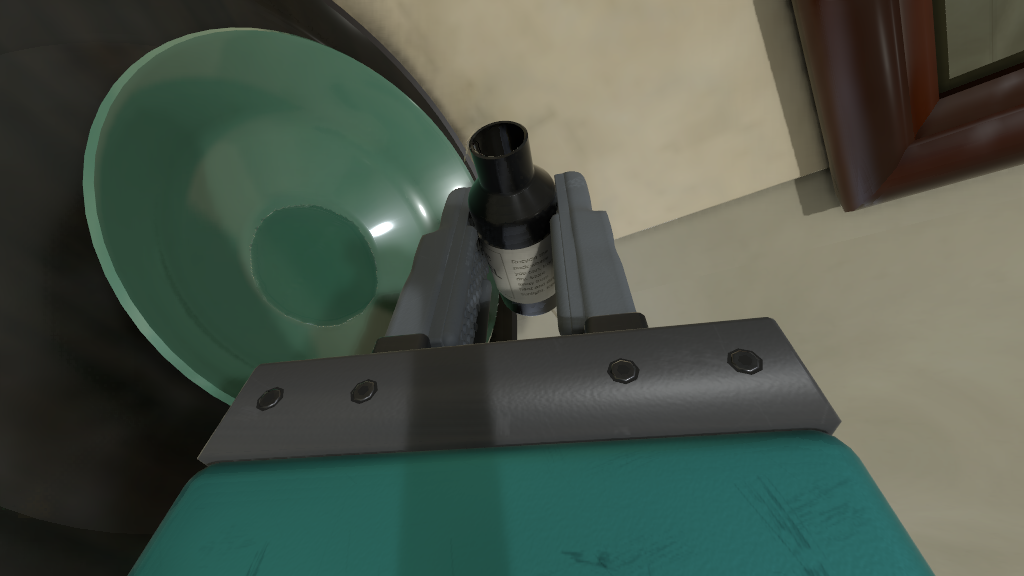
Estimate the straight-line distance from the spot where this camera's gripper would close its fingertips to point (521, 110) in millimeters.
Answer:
119

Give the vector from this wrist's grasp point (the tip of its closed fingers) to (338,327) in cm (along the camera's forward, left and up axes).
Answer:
(3.2, 8.4, -4.7)

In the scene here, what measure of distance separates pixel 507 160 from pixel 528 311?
71 millimetres

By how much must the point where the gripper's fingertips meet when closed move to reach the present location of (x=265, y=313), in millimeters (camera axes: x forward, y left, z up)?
(8, 103, -39)

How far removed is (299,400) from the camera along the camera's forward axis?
0.223ft

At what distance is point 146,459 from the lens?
0.131m

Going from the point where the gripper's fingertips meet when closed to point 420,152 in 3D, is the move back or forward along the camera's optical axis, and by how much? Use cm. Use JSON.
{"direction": "forward", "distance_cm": 6.0}

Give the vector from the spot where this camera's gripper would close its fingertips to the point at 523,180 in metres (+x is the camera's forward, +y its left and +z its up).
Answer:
(-0.036, 0.000, 0.003)

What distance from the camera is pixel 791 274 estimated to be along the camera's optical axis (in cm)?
26.4

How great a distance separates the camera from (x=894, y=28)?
15.6 cm

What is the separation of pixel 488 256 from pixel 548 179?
0.112 feet

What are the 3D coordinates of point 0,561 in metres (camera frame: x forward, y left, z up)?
(0.102, 0.133, -0.071)

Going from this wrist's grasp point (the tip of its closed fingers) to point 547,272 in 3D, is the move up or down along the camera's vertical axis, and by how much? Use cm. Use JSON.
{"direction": "down", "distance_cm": 2.3}

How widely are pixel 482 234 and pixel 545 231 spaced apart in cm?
2.1

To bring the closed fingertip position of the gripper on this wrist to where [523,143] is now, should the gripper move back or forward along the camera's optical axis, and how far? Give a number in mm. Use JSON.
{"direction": "back", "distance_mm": 44}

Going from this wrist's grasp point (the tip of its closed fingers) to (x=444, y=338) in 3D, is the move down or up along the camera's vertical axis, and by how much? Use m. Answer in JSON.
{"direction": "down", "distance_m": 0.040}

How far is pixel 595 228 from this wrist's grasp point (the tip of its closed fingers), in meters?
0.049

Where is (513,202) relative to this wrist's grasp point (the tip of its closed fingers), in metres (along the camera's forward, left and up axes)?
(-0.034, 0.003, -0.003)

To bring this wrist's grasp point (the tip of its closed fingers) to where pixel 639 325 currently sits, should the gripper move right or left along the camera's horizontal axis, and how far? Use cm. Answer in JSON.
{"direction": "right", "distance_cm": 2.2}

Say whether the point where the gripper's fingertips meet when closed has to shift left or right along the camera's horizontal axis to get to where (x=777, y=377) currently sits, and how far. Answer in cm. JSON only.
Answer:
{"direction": "right", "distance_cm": 3.5}
